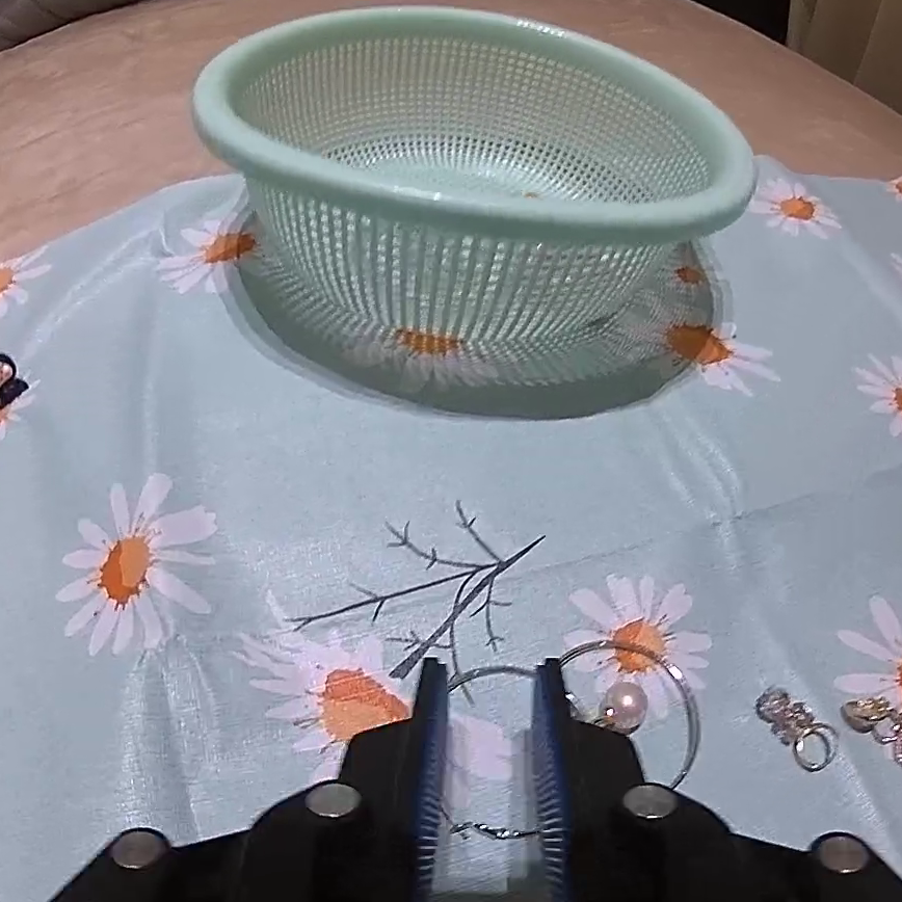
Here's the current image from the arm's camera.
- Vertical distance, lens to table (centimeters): 15.0
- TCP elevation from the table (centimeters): 2.2
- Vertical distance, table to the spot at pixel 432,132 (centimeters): 1.9
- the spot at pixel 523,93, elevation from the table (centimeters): 4.4
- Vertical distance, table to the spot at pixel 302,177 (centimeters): 7.5
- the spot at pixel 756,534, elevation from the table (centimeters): 0.0
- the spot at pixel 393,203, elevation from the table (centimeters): 7.2
